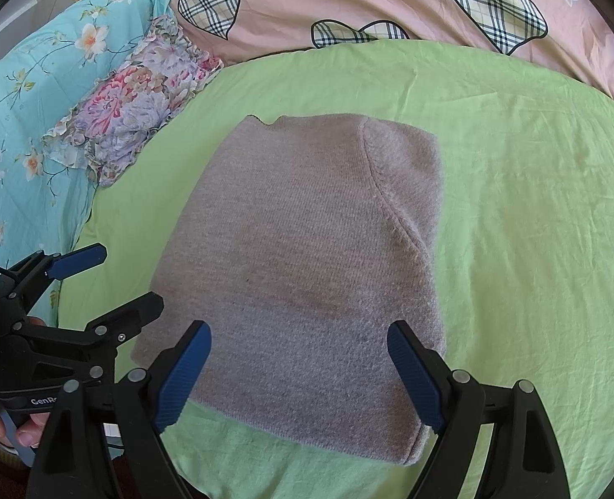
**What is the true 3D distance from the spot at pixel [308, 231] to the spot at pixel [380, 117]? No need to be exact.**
~0.22 m.

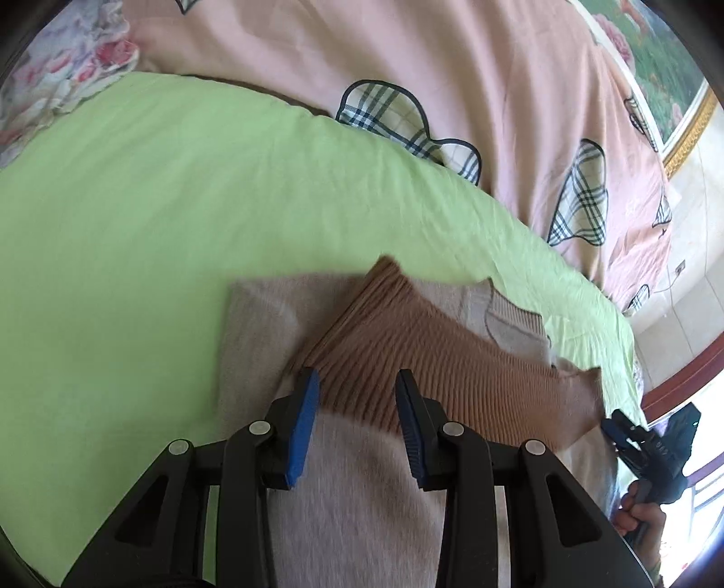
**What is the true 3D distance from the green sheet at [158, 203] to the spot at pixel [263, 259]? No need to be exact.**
~0.08 m.

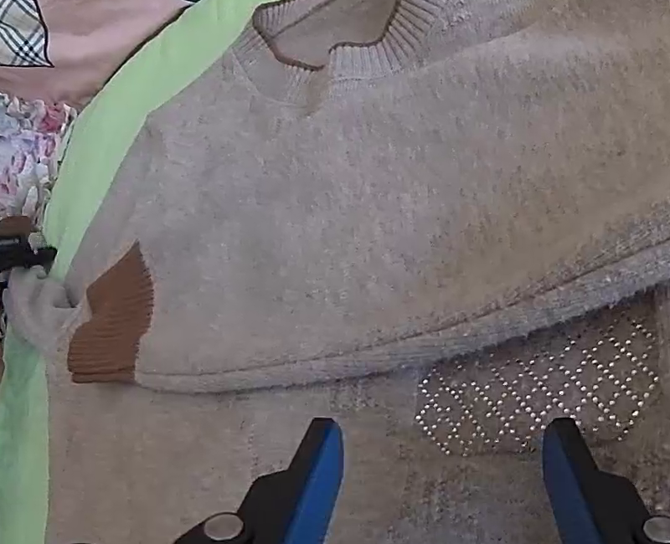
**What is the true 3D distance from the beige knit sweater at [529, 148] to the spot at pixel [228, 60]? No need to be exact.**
~0.25 m.

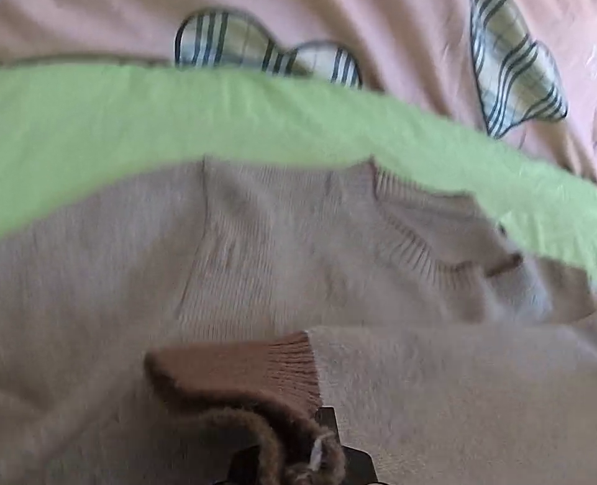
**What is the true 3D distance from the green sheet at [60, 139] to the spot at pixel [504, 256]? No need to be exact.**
~0.32 m.

